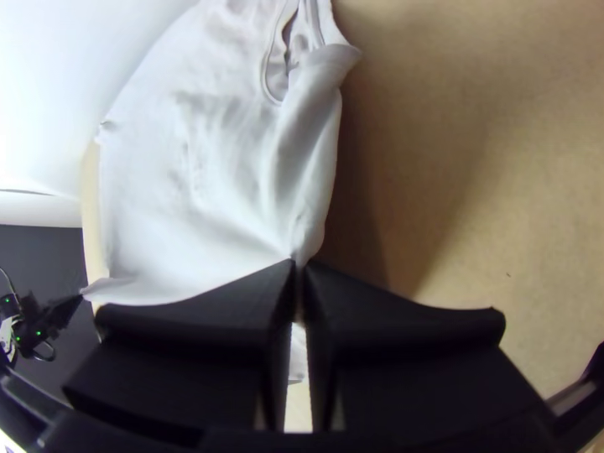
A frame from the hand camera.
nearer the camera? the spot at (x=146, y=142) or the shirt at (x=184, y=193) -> shirt at (x=184, y=193)
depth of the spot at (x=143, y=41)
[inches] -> 15.7
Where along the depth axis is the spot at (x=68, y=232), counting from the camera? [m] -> 1.364
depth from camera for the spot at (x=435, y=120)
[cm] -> 17.7
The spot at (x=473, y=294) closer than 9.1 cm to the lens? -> no
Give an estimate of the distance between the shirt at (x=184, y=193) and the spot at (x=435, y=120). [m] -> 0.280
